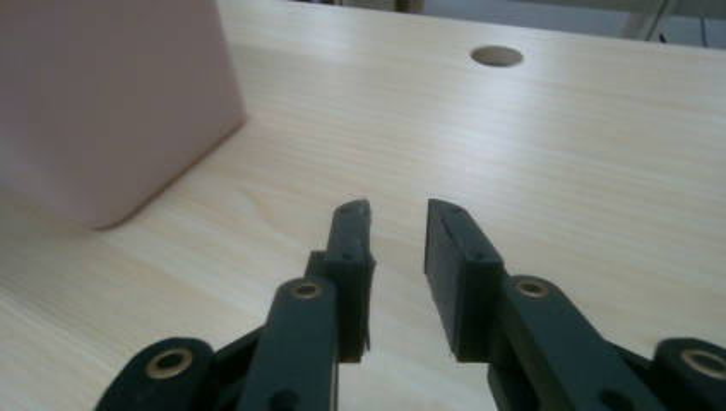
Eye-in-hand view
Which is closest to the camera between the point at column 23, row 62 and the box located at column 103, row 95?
The point at column 23, row 62, I think.
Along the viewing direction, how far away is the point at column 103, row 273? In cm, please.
About 20.0 centimetres from the camera.
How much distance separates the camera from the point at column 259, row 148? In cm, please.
About 27.0 centimetres from the camera.
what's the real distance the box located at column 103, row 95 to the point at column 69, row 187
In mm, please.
About 52 millimetres, straight-line.
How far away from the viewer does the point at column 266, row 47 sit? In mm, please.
I'd estimate 390 millimetres.
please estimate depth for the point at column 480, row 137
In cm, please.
Depth: 26.3 centimetres.
